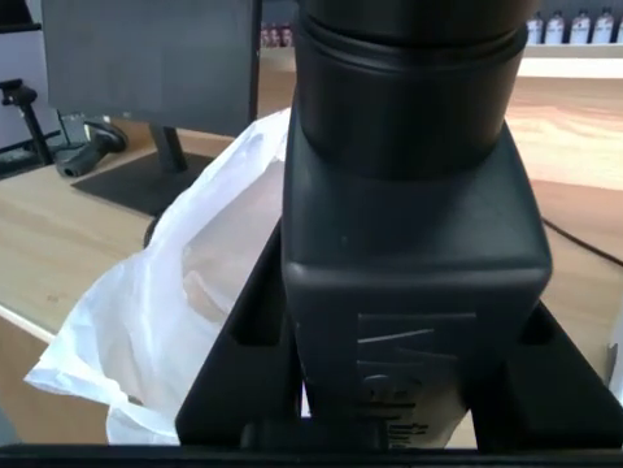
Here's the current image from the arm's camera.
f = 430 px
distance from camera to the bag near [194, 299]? ~15.5 inches
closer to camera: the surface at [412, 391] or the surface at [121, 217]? The surface at [412, 391]
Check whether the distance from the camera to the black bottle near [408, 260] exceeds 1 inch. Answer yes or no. Yes
